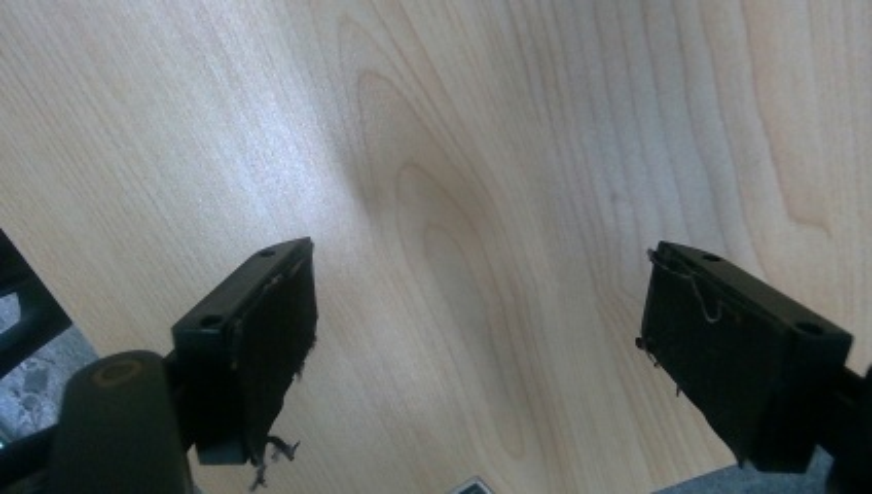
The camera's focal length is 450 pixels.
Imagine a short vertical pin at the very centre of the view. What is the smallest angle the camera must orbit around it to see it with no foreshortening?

71 deg

